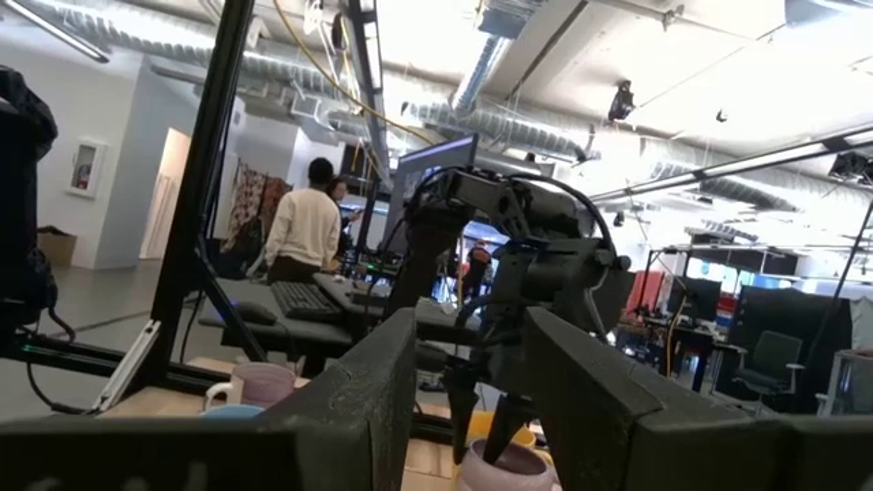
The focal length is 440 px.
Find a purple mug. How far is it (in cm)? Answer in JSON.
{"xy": [259, 386], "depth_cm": 59.2}
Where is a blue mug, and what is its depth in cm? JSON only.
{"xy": [240, 408], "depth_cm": 51.2}
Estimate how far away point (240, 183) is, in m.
5.07
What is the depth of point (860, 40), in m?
2.50
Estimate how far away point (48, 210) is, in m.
4.43
